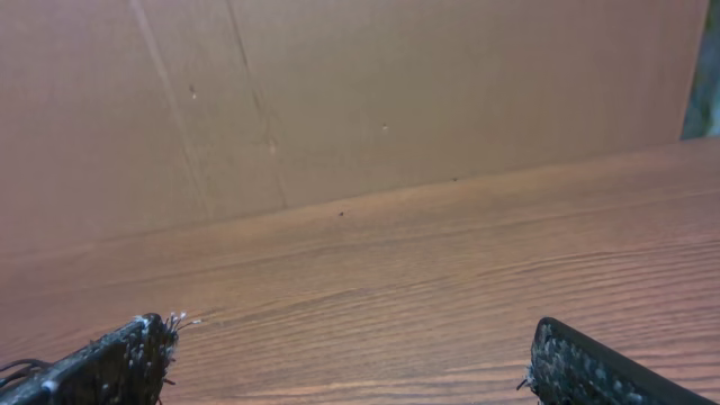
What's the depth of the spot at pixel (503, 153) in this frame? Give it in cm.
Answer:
The depth is 60.7 cm.
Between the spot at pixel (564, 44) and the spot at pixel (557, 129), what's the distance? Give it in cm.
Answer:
About 12.9 cm.
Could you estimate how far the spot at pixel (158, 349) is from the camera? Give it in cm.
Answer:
Estimated at 8.8 cm.
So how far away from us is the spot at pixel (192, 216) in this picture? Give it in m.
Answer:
0.670 m or so.
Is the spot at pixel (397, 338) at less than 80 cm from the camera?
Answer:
Yep.
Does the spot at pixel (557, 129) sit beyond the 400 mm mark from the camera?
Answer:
Yep.
